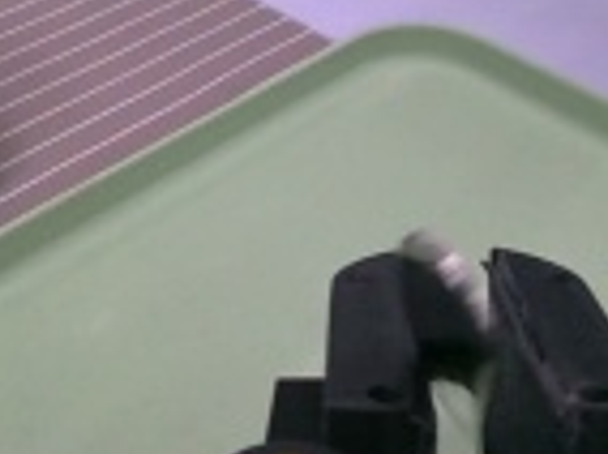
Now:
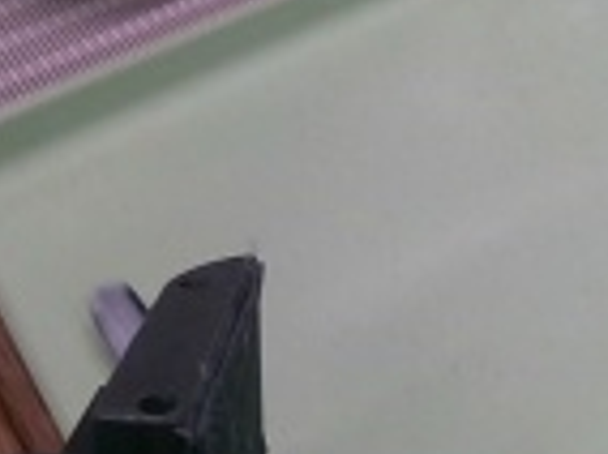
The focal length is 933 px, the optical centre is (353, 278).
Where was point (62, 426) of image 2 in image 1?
out of view
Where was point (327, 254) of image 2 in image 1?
out of view
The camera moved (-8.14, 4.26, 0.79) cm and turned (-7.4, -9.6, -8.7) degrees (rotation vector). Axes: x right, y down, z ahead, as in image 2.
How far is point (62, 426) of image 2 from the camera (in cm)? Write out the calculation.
In image 1: out of view, so can't triangulate
Estimated depth ~ 16.9 cm
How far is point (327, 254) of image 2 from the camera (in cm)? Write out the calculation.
In image 1: out of view, so can't triangulate
Estimated depth ~ 19.4 cm
